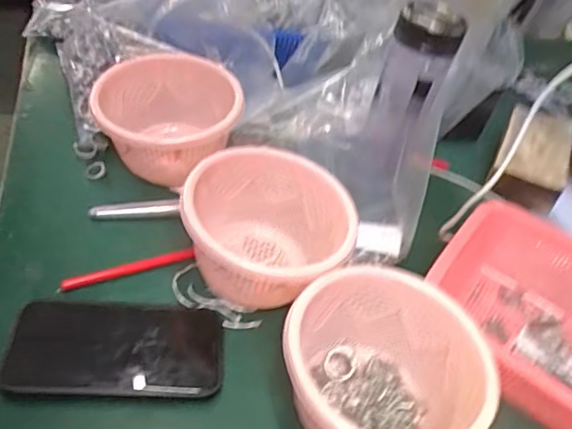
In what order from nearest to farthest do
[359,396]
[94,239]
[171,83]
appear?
[359,396] → [94,239] → [171,83]

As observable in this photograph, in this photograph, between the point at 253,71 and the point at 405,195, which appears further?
the point at 253,71

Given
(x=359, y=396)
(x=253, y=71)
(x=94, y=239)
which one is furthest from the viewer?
(x=253, y=71)

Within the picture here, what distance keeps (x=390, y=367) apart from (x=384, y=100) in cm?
27.9

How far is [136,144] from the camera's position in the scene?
1.567 feet

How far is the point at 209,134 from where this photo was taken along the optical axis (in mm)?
484

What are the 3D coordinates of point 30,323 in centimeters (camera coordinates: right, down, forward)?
(-19.3, 8.2, 39.4)

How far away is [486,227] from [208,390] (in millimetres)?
313

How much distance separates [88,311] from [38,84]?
353mm

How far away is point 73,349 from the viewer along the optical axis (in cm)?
38.8

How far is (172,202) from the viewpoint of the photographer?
1.704 feet

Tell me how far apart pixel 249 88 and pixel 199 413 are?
41.5cm

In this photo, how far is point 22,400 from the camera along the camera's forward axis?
0.362 m

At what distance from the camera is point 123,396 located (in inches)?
15.01

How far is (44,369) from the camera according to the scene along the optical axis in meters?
0.375

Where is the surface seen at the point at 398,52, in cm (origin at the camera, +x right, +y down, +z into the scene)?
(11.3, -16.3, 52.4)

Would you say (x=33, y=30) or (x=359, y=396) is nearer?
(x=359, y=396)

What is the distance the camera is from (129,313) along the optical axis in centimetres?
42.5

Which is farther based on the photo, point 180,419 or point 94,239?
point 94,239

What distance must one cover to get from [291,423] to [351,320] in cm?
9.7

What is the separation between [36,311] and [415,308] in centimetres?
29.7

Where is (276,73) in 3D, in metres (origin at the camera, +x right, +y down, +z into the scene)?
(-0.011, -0.172, 0.635)

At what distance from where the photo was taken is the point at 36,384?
0.369 metres
